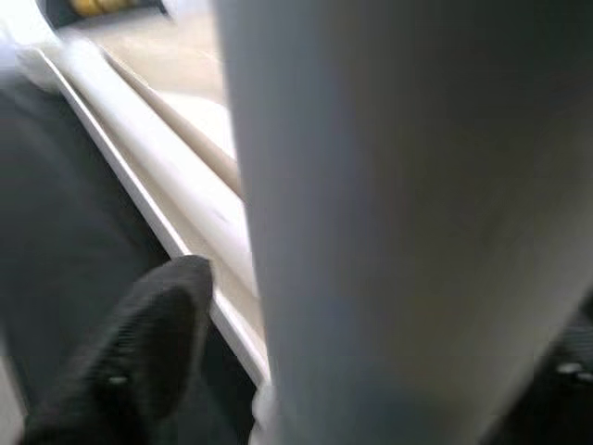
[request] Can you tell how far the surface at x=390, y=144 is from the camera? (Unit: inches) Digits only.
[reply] 2.7
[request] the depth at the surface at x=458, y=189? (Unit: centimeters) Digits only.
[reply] 6.7
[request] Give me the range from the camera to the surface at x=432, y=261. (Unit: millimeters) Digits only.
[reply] 74
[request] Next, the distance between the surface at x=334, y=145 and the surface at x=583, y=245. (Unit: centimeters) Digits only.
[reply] 4.7
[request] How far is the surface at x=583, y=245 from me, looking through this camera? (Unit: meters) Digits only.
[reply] 0.065
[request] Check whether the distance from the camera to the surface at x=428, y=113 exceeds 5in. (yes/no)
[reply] No.
